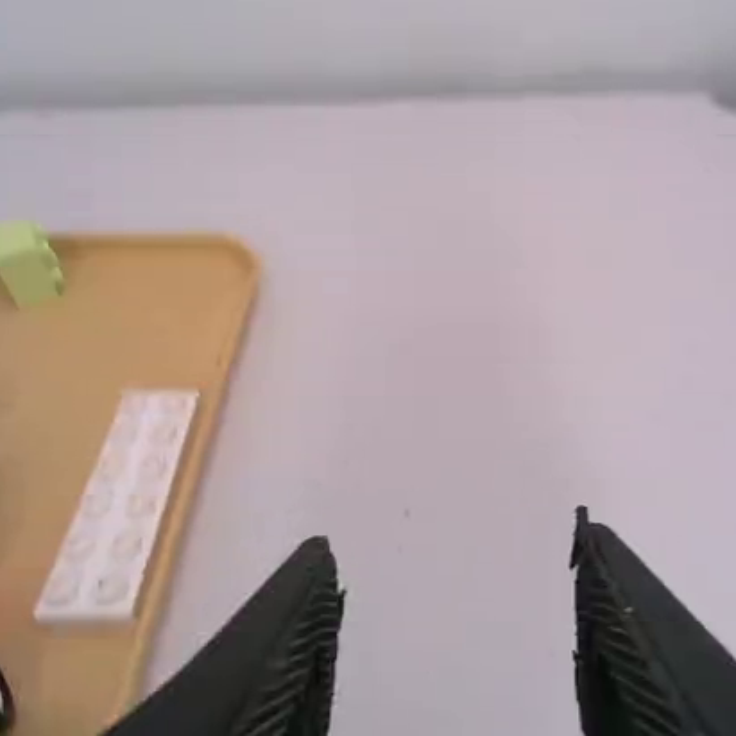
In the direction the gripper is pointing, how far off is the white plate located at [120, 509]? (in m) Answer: ~0.126 m.
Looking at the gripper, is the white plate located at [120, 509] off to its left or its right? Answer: Left.
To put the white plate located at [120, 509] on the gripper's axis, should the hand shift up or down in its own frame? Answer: Down.
